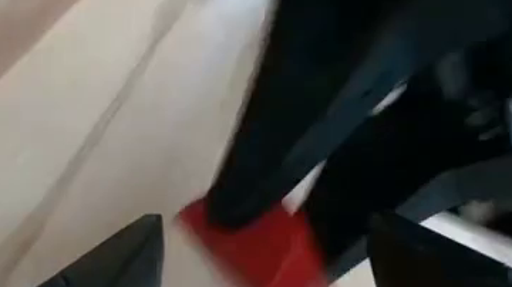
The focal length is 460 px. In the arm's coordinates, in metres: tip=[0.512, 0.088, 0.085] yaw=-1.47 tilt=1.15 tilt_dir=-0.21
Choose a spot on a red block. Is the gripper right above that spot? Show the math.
Red block: at (269, 266)
Going straight down, the gripper lands at: (261, 231)
Offset right in the image ≈ -0.001 m
Offset up in the image ≈ -0.012 m
Image right, in the arm's axes = (cos(yaw), sin(yaw)) = (cos(-1.47), sin(-1.47)) = (0.101, -0.995)
Image up, in the arm's axes = (-sin(yaw), cos(yaw)) = (0.995, 0.101)
Move = offset right × image right + offset up × image up = -0.001 × (0.101, -0.995) + (-0.012) × (0.995, 0.101) = (-0.012, 0.000) m
New position = tip + move = (0.512, 0.088) + (-0.012, 0.000) = (0.500, 0.088) m
Distance to move = √((-0.012)² + 0.000²) = 0.012 m
Lined up (within 0.02 m)? 0.012 < 0.02, so yes
